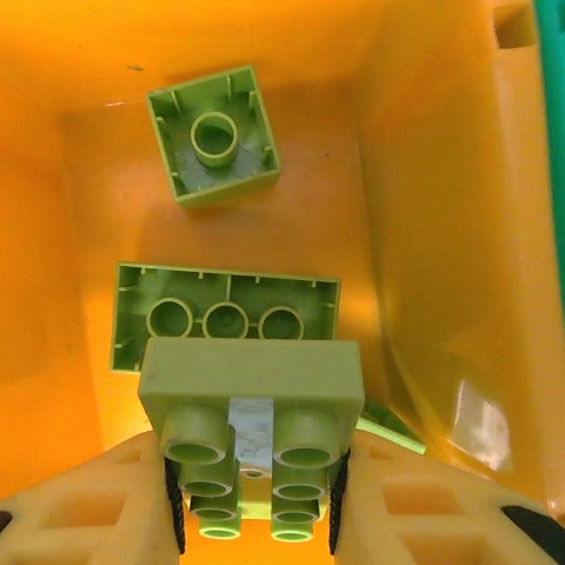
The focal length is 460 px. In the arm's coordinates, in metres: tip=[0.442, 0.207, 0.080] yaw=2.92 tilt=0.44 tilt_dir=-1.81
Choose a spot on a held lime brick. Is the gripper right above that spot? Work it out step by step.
Held lime brick: at (251, 389)
Going straight down, the gripper lands at: (254, 457)
Offset right in the image ≈ 0.000 m
Offset up in the image ≈ 0.020 m
Image right, in the arm's axes = (cos(yaw), sin(yaw)) = (cos(2.92), sin(2.92)) = (-0.976, 0.220)
Image up, in the arm's axes = (-sin(yaw), cos(yaw)) = (-0.220, -0.976)
Move = offset right × image right + offset up × image up = 0.000 × (-0.976, 0.220) + 0.020 × (-0.220, -0.976) = (-0.004, -0.020) m
New position = tip + move = (0.442, 0.207) + (-0.004, -0.020) = (0.438, 0.187) m
Distance to move = √((-0.004)² + (-0.020)²) = 0.02040 m
Lined up (within 0.02 m)? 0.02040 ≥ 0.02, so no
